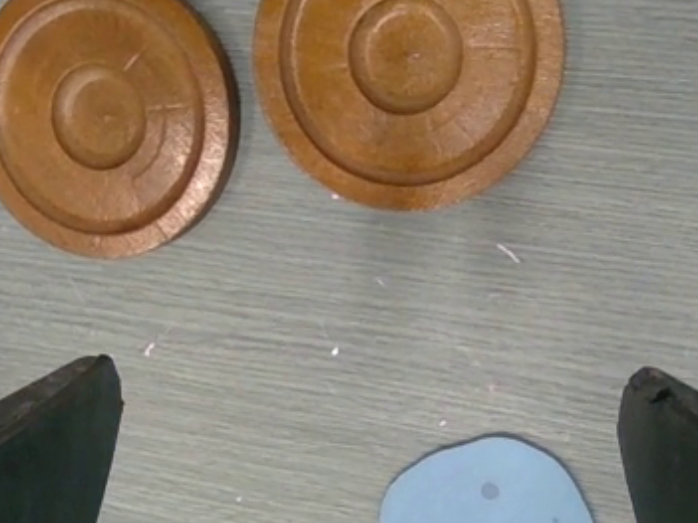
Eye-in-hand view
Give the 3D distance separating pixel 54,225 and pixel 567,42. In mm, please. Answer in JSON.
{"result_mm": 207}
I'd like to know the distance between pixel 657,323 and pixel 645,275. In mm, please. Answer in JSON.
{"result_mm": 18}
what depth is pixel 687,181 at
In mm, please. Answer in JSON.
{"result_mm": 291}
